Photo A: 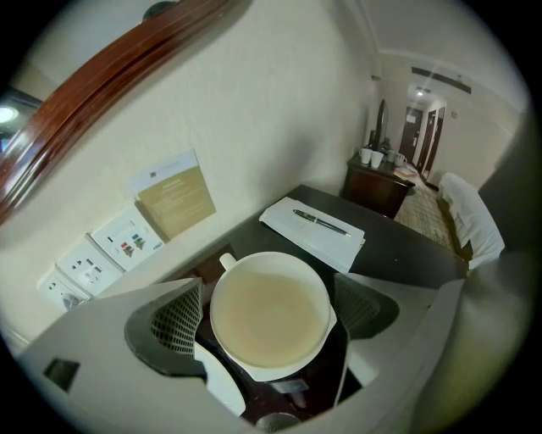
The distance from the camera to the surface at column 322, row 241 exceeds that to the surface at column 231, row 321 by 0.145 m.
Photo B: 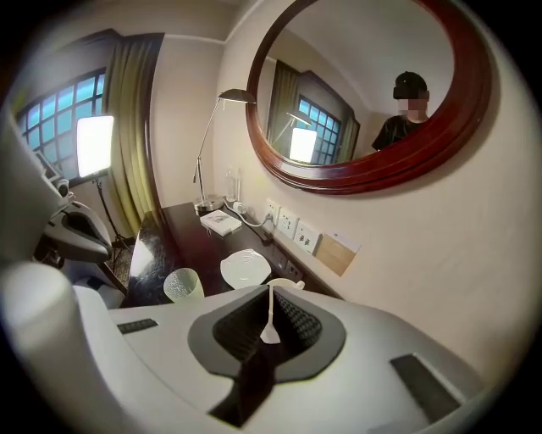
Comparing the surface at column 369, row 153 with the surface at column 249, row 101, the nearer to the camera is the surface at column 369, row 153.
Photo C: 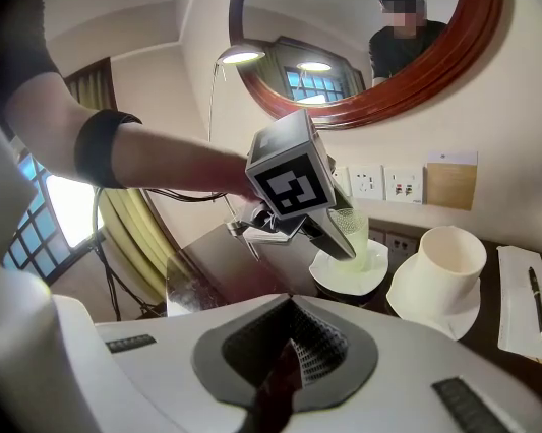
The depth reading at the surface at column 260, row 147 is 0.137 m.
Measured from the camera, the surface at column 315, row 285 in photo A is 0.094 m away.
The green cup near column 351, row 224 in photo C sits 0.232 m from the camera.
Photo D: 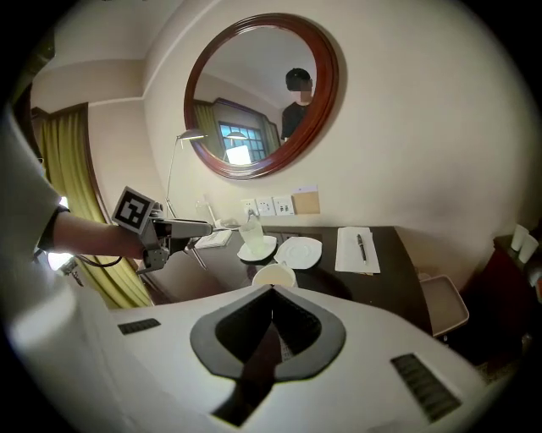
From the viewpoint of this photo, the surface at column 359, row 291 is 0.228 m away.
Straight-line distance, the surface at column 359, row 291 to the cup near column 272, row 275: 0.200 m.
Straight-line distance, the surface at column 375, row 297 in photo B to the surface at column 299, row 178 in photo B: 0.378 m.
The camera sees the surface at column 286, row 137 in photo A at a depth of 0.291 m.
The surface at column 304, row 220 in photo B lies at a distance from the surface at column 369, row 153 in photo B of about 0.253 m.
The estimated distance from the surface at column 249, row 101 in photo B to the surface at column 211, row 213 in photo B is 0.509 m.
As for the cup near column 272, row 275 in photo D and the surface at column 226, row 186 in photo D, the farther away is the surface at column 226, row 186 in photo D.
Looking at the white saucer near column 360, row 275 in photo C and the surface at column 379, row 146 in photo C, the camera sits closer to the white saucer near column 360, row 275 in photo C.
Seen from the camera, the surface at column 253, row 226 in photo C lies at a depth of 0.232 m.
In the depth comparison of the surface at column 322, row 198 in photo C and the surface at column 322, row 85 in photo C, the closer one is the surface at column 322, row 198 in photo C.
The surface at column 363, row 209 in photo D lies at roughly 0.412 m from the camera.
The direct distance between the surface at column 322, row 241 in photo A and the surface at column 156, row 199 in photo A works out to 0.285 m.
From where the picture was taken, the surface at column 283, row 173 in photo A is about 0.343 m away.
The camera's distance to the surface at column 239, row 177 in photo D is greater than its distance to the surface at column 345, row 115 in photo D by 0.264 m.
